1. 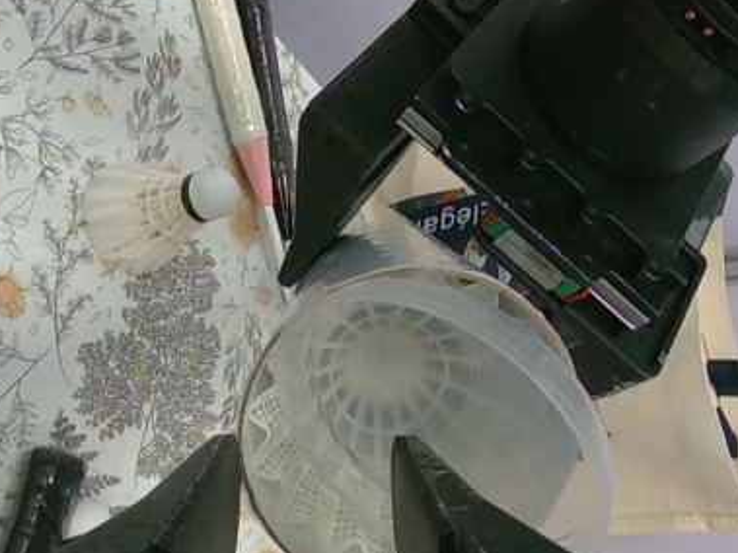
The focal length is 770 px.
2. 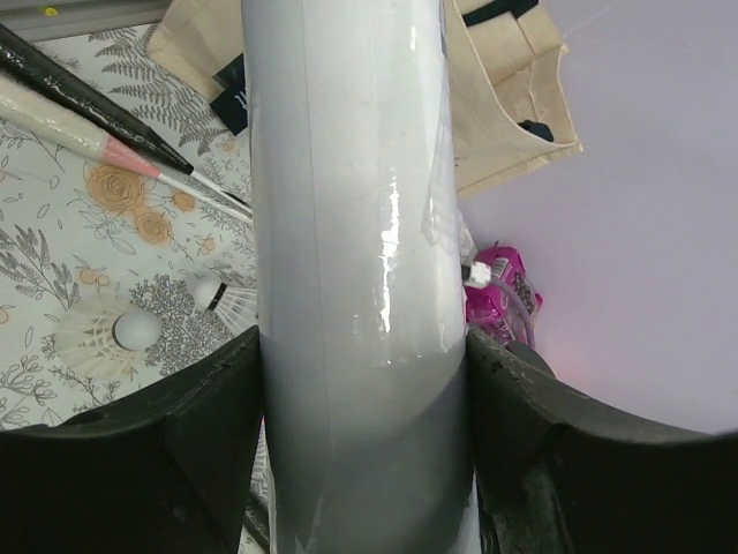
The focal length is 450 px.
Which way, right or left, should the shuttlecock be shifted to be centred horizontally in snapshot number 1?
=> right
